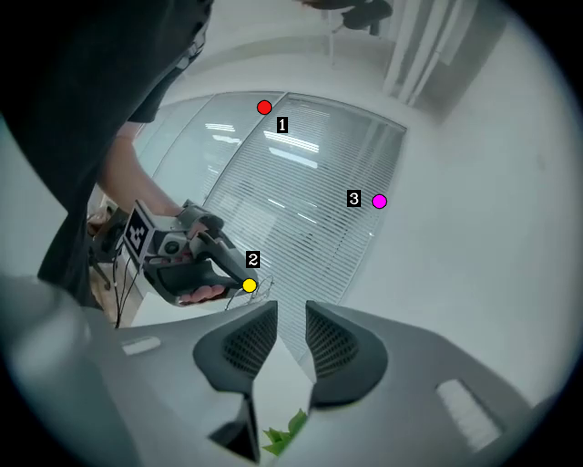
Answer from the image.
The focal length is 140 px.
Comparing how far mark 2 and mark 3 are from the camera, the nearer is mark 2.
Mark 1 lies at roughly 1009 mm from the camera.
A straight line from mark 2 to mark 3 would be 796 mm long.
